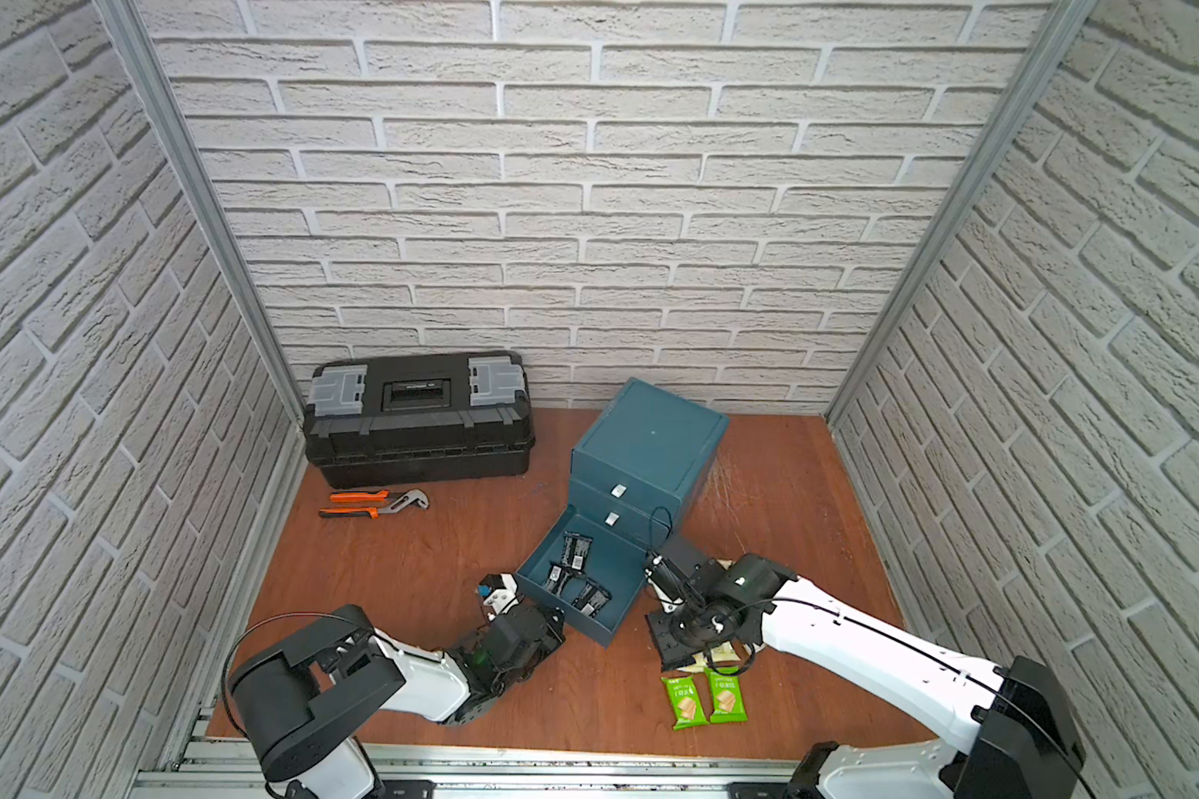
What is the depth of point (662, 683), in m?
0.86
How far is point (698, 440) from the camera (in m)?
0.90
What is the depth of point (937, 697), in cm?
44.5
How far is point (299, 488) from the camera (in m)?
1.11
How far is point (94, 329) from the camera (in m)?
0.68
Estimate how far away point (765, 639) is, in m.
0.56
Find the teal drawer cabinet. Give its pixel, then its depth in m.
(637, 470), 0.844 m
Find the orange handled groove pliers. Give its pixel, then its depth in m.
(383, 501), 1.070 m
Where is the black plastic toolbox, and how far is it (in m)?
(405, 419), 0.987 m
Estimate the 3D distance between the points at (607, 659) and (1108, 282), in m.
0.80
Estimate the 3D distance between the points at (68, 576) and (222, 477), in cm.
34.7
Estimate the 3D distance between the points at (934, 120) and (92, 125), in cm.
113.4
